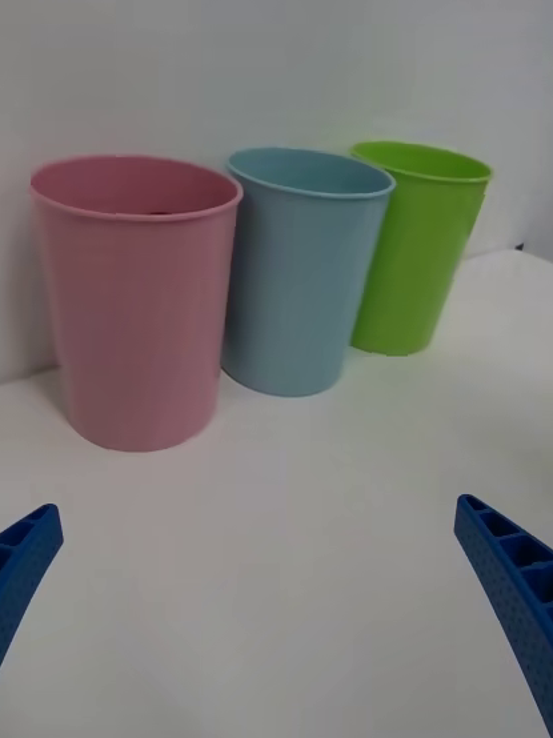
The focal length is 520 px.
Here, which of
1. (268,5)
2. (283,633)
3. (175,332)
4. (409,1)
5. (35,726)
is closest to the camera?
(35,726)

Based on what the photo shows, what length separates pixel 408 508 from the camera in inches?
18.03

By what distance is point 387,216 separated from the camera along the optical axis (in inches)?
22.31

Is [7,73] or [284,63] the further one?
[284,63]

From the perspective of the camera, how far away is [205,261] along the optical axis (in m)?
0.40

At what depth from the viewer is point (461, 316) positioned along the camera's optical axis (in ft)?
2.58

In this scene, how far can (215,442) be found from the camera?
501mm

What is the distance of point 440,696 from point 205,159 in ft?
1.64

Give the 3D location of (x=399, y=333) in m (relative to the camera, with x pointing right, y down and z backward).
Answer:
(0.151, -0.044, -0.649)

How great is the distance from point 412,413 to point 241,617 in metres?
0.30

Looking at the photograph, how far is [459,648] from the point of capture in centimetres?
35.8

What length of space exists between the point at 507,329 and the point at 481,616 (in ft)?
1.60

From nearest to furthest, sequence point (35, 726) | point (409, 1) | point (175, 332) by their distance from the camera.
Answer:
point (35, 726)
point (175, 332)
point (409, 1)

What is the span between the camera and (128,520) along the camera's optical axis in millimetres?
416

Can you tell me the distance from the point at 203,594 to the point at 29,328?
1.048 ft

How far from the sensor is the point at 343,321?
0.55m

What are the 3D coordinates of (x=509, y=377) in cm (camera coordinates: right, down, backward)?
(29.0, 1.1, -65.7)

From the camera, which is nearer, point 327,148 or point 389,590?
point 389,590

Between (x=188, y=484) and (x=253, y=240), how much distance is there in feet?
0.75

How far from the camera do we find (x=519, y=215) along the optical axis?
3.188ft

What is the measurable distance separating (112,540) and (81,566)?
0.098 feet

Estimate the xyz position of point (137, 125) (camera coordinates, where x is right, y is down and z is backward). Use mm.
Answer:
(-128, -224, -476)

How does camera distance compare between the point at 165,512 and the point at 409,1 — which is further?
the point at 409,1
